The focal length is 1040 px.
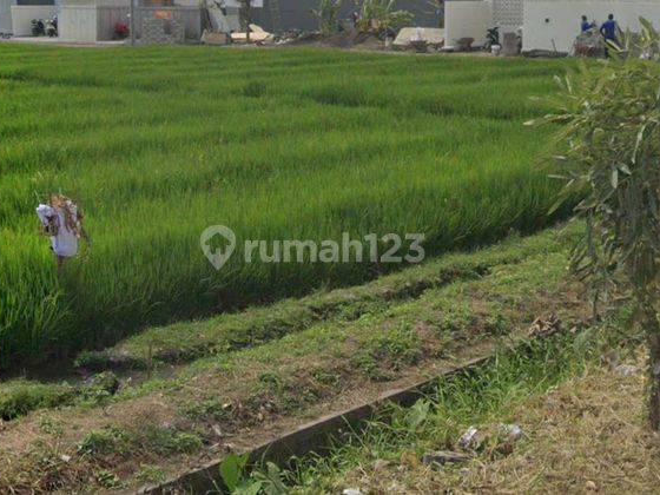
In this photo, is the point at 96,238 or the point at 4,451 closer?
the point at 4,451

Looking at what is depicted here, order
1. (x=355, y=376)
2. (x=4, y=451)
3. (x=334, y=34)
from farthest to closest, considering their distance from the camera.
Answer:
(x=334, y=34) > (x=355, y=376) > (x=4, y=451)

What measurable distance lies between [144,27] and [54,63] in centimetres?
1284

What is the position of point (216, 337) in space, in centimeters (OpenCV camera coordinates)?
(-49, 39, 446)

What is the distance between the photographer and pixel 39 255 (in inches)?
184

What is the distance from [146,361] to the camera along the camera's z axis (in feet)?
13.9

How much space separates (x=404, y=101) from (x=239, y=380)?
855 centimetres

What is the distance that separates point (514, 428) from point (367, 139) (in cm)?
566

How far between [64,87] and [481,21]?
1497 centimetres

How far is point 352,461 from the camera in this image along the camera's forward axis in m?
3.44

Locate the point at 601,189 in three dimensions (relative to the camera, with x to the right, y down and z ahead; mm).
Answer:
(821, -176, 3157)

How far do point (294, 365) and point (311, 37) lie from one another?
2832cm

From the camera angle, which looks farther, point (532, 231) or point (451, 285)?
point (532, 231)

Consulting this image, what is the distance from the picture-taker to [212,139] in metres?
9.09

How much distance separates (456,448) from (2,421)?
59.4 inches

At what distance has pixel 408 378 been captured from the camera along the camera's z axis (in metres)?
3.98

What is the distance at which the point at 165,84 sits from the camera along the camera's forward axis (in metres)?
14.4

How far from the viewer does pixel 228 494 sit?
3235 millimetres

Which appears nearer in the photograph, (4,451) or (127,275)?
(4,451)

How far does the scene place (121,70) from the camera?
16.9 metres

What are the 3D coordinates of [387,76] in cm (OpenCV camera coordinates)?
(85, -256, 1557)

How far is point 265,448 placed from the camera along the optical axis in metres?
3.40

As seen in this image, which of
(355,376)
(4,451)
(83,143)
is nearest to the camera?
(4,451)
